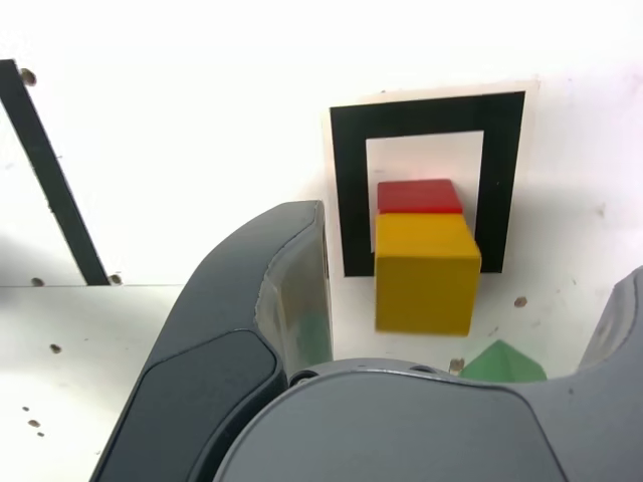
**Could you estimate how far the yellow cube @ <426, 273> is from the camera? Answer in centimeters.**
That's 16.1 centimeters.

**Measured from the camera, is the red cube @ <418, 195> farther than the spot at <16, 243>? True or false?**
False

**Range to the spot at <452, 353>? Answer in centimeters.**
I'd estimate 27.6 centimeters.

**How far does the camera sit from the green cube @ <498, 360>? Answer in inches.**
About 10.5 inches.

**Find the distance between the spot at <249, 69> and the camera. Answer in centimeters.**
I'd say 20.3 centimeters.

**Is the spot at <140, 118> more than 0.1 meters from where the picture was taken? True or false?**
True

